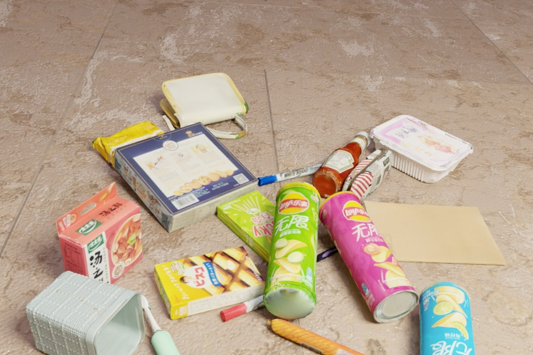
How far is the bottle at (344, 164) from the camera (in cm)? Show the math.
Edge pixels: (368, 133), (318, 192)
Actual size parallel to the image plane ≈ 14.6 cm
Apparent size = √((368 − 318)² + (192 − 133)²) = 77 px
Focal length ≈ 570 px
Distance = focal length × actual size ÷ apparent size = 570 × 14.6 ÷ 77 = 108.1 cm
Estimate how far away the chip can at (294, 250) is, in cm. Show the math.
Edge pixels: (293, 182), (289, 320)
Actual size parallel to the image plane ≈ 19.9 cm
Apparent size = √((293 − 289)² + (320 − 182)²) = 138 px
Distance = focal length × actual size ÷ apparent size = 570 × 19.9 ÷ 138 = 82.2 cm
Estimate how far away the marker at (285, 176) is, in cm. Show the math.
Edge pixels: (257, 182), (319, 168)
Actual size parallel to the image plane ≈ 11.7 cm
Apparent size = √((319 − 257)² + (182 − 168)²) = 64 px
Distance = focal length × actual size ÷ apparent size = 570 × 11.7 ÷ 64 = 104.2 cm
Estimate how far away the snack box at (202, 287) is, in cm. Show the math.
Edge pixels: (159, 293), (257, 268)
Actual size parallel to the image plane ≈ 14.5 cm
Apparent size = √((257 − 159)² + (293 − 268)²) = 101 px
Distance = focal length × actual size ÷ apparent size = 570 × 14.5 ÷ 101 = 81.8 cm
